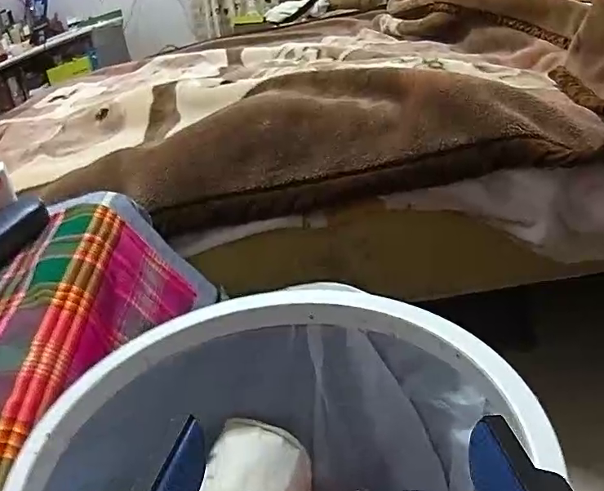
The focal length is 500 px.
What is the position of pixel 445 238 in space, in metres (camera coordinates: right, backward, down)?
(0.180, -0.620, -0.011)

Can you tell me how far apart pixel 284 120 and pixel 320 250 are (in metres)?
0.173

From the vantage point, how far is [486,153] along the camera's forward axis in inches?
21.65

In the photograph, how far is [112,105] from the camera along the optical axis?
1032 millimetres

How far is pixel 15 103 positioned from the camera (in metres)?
2.318

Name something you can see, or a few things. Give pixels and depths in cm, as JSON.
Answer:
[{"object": "white trash bin", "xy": [100, 396], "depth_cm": 24.2}, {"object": "crumpled white paper cup", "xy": [251, 486], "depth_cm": 23.7}, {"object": "brown blanket", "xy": [345, 118], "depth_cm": 62.2}]

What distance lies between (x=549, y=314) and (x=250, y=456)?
0.847 metres

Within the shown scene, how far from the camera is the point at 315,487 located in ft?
0.927

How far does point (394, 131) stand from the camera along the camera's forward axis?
0.600m

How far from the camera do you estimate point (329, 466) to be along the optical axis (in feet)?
0.937

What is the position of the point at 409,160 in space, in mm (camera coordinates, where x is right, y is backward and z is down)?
(126, -586, -103)

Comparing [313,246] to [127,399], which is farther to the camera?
[313,246]

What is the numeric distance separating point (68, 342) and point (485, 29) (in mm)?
1119

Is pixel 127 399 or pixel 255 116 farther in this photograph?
pixel 255 116

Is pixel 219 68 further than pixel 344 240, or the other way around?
pixel 219 68

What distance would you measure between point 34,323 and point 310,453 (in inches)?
7.97

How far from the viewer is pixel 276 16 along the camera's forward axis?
2293 mm

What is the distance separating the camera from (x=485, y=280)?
63.9 cm
